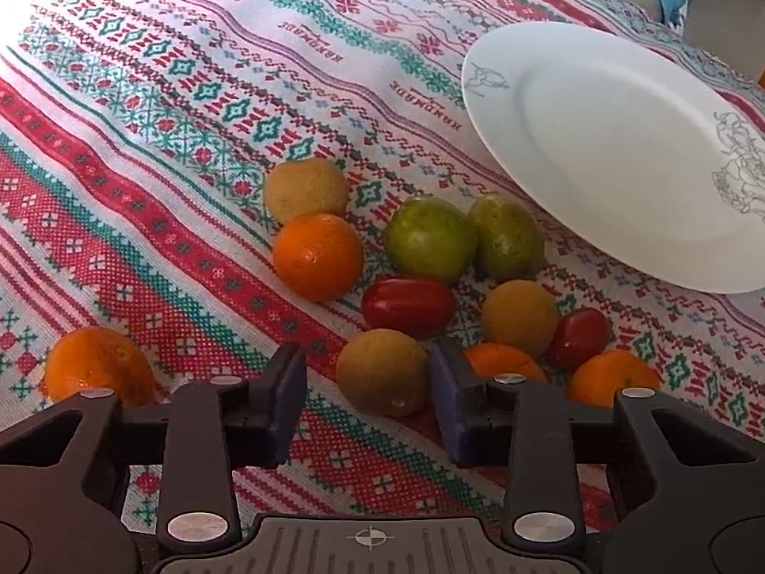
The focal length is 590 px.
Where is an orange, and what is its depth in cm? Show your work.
Location: (316, 257)
Opposite edges: (272, 257), (363, 257)
Size in pixels = 363 - 272 = 91 px
Real size: about 2.9 cm
Depth = focal length * real size / size in pixels = 590 * 2.9 / 91 = 18.8 cm
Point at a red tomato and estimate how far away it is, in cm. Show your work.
Location: (417, 307)
Opposite edges: (363, 296), (454, 314)
Size in pixels = sqrt((454 - 363)^2 + (314 - 296)^2) = 93 px
Real size: about 3.0 cm
Depth = focal length * real size / size in pixels = 590 * 3.0 / 93 = 19.0 cm
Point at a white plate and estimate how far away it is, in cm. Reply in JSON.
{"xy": [619, 142], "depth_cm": 28.7}
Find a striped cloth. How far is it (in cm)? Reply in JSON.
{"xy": [56, 156], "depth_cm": 20.8}
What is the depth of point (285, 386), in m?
0.113
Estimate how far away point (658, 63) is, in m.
0.341
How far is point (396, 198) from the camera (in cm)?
23.2
